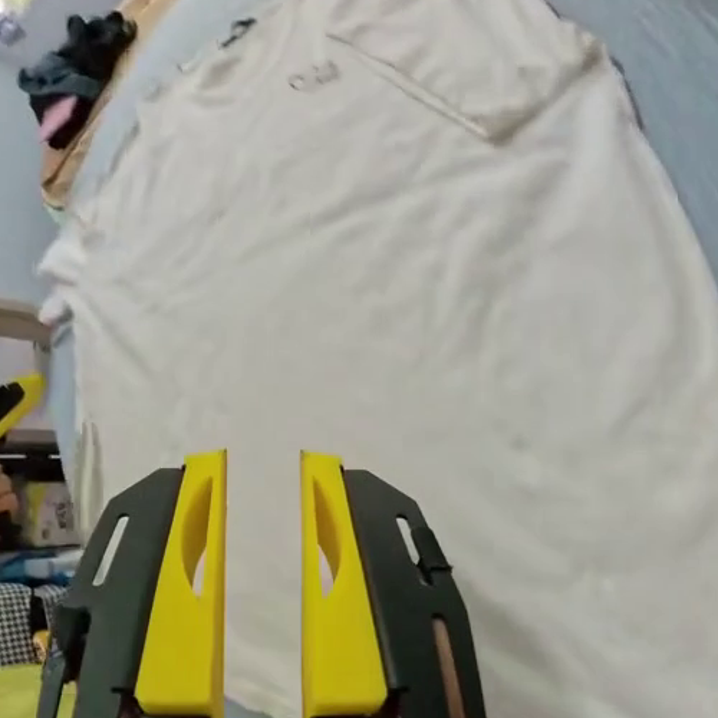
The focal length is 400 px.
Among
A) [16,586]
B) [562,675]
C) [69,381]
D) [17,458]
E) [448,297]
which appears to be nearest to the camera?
[562,675]

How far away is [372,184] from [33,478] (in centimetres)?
198.8

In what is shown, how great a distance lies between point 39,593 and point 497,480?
1515 millimetres

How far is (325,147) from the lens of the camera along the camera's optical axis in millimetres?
352

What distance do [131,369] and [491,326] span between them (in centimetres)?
39.4

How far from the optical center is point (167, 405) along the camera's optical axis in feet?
1.260

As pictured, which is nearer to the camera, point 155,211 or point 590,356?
point 590,356

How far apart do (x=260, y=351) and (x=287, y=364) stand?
3.3 centimetres

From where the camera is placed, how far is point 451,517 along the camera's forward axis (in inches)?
9.28

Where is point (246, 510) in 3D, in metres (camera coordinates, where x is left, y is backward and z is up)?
(0.093, -0.308, -0.124)

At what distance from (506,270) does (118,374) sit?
0.440 metres

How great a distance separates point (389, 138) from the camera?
0.321 metres

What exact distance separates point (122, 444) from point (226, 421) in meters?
0.182

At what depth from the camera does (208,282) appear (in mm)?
390

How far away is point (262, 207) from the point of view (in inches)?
14.76

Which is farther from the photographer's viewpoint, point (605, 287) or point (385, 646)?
point (605, 287)

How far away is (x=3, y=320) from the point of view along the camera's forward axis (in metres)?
2.085

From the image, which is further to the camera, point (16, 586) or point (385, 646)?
point (16, 586)

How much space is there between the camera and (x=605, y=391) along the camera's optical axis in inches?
8.41

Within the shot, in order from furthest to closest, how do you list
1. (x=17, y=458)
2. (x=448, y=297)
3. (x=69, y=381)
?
(x=17, y=458) > (x=69, y=381) > (x=448, y=297)

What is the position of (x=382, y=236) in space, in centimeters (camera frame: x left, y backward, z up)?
(-2.0, -30.5, 9.2)

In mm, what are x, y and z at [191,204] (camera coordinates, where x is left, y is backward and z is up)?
(182, -437, 189)

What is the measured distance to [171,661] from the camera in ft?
0.159
